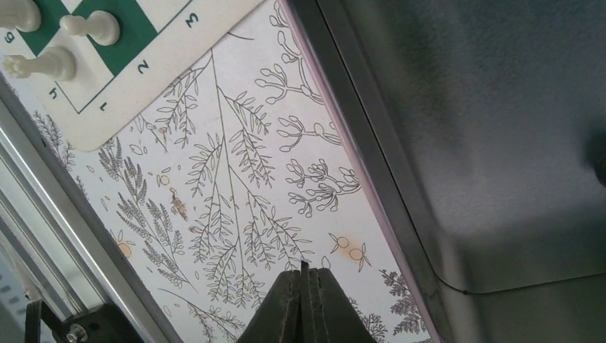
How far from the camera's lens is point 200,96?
0.537ft

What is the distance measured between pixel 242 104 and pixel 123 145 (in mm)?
81

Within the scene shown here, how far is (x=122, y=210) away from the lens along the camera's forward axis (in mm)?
206

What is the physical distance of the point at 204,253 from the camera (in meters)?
0.198

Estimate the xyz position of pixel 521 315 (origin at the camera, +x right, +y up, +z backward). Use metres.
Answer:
(0.097, -0.064, -0.146)

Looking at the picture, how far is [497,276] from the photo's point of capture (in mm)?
150

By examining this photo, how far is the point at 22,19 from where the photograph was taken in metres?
0.172

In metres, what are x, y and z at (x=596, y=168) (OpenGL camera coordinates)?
(0.111, 0.001, -0.125)

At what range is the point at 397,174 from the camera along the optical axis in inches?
5.81

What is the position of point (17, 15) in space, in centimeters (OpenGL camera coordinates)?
(-14.8, 8.1, -17.0)

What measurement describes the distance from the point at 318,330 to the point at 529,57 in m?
0.120

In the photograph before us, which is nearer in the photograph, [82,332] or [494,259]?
[494,259]

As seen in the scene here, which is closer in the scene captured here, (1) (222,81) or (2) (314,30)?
(2) (314,30)

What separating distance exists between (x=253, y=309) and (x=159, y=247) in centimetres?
7.1

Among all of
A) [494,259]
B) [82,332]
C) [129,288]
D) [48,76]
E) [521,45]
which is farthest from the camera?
[82,332]

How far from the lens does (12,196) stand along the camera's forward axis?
22.4cm

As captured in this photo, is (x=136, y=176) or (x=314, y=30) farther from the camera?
(x=136, y=176)

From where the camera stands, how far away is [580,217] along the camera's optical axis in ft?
0.433

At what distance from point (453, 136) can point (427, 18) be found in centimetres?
4.7

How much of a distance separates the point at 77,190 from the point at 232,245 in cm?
11.1

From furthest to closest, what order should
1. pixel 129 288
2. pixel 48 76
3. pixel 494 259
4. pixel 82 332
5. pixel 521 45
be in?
pixel 82 332
pixel 129 288
pixel 48 76
pixel 494 259
pixel 521 45

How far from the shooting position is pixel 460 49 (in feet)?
0.409

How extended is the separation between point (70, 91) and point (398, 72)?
0.178m
